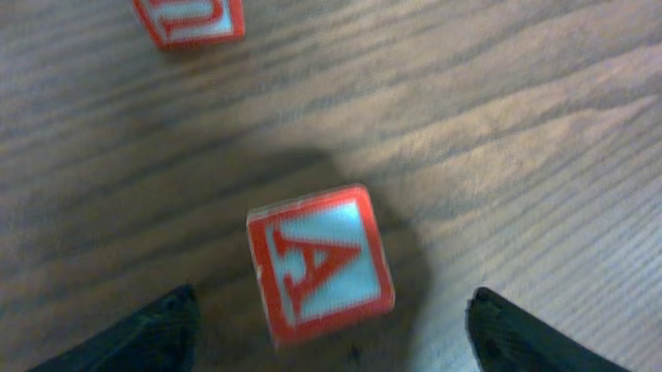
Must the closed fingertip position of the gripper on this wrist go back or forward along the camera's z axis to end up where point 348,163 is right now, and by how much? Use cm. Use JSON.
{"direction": "forward", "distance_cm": 2.1}

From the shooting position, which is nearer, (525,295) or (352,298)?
(352,298)

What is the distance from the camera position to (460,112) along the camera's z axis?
12.8cm

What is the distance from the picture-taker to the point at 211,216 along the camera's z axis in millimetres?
105

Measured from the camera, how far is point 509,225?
123 millimetres

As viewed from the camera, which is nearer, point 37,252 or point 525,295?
point 37,252

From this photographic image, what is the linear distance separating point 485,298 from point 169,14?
0.389ft

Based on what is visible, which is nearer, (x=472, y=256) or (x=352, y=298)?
(x=352, y=298)

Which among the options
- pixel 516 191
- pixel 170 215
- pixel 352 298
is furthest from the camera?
pixel 516 191

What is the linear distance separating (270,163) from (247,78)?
0.03 meters

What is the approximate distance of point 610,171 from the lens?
135 mm

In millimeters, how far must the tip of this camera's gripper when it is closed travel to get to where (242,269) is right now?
30

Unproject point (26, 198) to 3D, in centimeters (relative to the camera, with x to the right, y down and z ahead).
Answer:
(-9.0, 0.4, 9.7)

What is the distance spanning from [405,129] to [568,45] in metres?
0.09

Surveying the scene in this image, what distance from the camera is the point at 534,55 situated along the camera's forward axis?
13.9 centimetres

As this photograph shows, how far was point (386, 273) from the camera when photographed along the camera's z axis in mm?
80

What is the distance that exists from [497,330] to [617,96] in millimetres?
127

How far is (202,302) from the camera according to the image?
0.10 meters

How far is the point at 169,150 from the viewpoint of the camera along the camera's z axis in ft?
0.35

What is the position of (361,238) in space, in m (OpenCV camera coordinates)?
(0.007, 0.012, 0.080)

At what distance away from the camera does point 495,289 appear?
0.384ft

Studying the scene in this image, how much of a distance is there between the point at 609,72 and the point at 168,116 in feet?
0.59

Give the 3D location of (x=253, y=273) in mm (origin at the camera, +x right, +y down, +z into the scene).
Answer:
(-25, 27, 104)

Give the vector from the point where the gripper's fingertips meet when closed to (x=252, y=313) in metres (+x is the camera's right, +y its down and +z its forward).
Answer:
(-0.024, 0.005, 0.007)

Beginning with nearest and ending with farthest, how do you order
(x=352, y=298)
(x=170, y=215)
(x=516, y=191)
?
(x=352, y=298) → (x=170, y=215) → (x=516, y=191)

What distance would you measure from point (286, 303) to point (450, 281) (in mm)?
65

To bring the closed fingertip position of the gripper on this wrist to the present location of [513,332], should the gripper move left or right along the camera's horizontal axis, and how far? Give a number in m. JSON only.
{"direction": "right", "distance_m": 0.040}
